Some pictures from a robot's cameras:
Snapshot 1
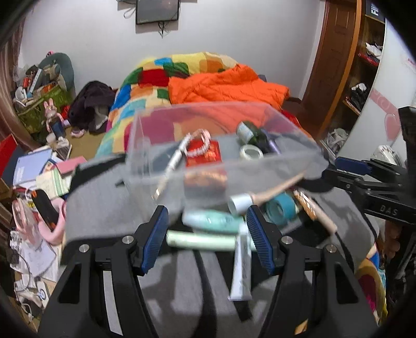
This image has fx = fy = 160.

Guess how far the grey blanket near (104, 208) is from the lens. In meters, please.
Depth: 0.181m.
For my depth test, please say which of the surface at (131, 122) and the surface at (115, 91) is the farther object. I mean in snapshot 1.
The surface at (115, 91).
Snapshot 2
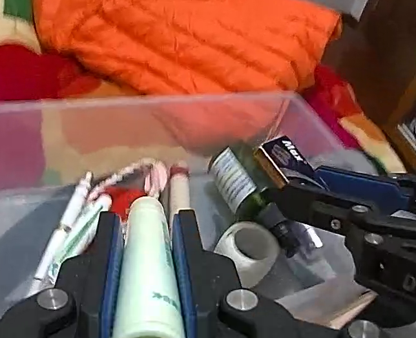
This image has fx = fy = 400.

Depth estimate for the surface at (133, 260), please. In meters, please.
Roughly 0.100m.
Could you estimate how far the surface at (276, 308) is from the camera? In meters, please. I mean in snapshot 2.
It's 0.080m away.
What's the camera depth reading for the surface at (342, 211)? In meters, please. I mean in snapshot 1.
Around 0.201m.
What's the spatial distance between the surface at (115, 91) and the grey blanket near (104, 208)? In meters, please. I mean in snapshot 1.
Just about 0.982m.
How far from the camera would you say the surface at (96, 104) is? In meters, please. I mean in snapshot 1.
0.652m or so.
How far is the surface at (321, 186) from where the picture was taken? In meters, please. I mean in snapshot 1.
0.245m from the camera.
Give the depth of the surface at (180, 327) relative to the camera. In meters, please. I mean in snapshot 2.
Looks like 0.077m.
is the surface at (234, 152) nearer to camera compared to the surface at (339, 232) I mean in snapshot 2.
No.
